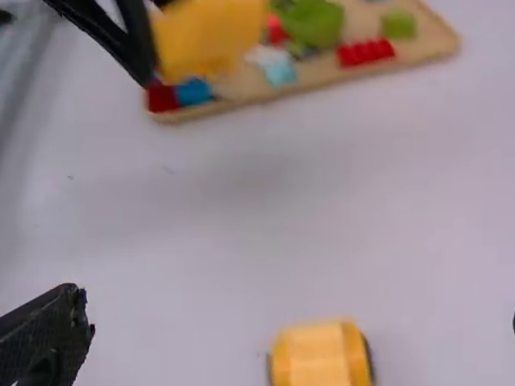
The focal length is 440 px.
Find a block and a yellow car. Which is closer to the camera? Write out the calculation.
Block: pixel (399, 24), depth: about 53.5 cm
Yellow car: pixel (321, 368), depth: about 24.1 cm
Comparison: 24.1 < 53.5
Closer to the camera: yellow car
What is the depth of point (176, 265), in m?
0.350
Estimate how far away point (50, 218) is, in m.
0.406
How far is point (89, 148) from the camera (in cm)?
47.5
